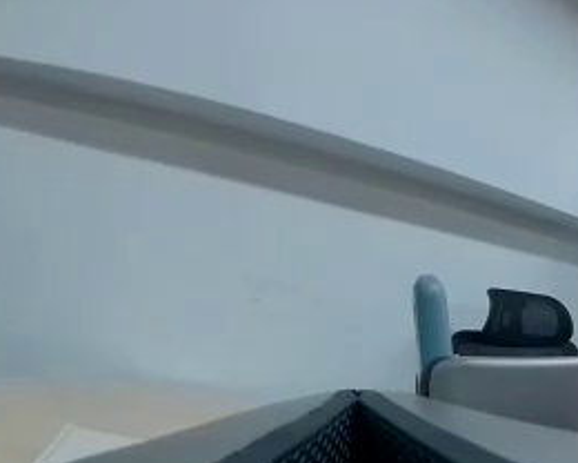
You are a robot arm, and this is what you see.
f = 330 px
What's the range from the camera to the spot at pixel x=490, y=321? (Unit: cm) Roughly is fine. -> Depth: 86 cm.
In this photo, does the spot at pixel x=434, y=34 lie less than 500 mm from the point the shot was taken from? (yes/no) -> No
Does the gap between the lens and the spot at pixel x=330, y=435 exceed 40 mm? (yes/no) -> Yes
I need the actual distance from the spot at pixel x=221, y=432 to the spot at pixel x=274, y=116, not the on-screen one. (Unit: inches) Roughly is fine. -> approx 34 in
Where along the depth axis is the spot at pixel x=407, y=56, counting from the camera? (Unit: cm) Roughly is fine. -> About 98 cm from the camera.
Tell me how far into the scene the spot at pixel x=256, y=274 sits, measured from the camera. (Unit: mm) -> Close to 955 mm.
